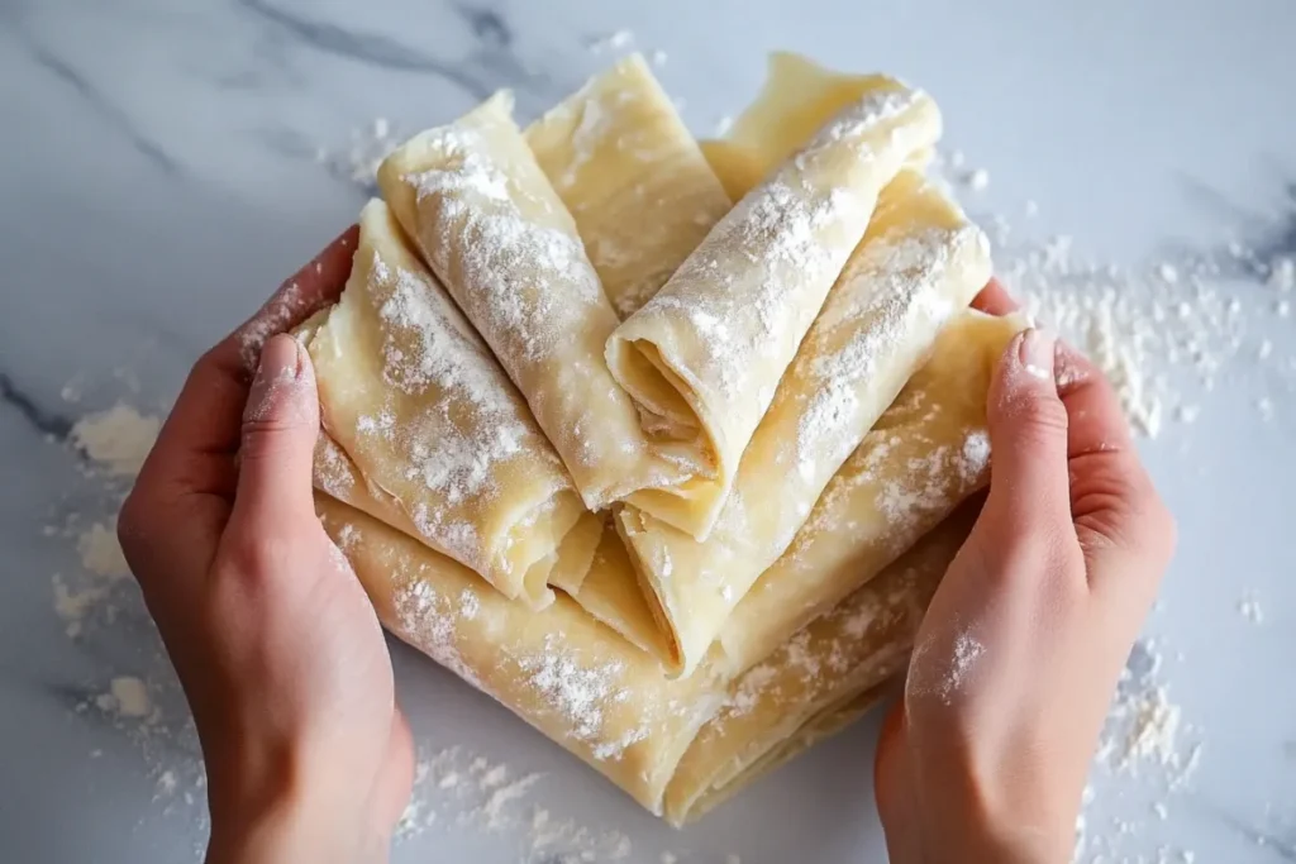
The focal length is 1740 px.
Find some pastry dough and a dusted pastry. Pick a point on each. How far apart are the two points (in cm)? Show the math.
Pastry dough: pixel (703, 424), depth ≈ 49.8 cm
Dusted pastry: pixel (819, 407), depth ≈ 52.6 cm
Gap across the image ≈ 3.7 cm
Depth gap = 52.6 - 49.8 = 2.8 cm
Distance = sqrt(gap across the image^2 + depth gap^2) = sqrt(3.7^2 + 2.8^2) = 4.6 cm
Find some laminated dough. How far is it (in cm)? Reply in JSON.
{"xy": [628, 682], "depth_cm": 53.9}
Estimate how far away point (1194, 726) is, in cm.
59.2
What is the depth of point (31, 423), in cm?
62.0
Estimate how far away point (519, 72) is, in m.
0.662
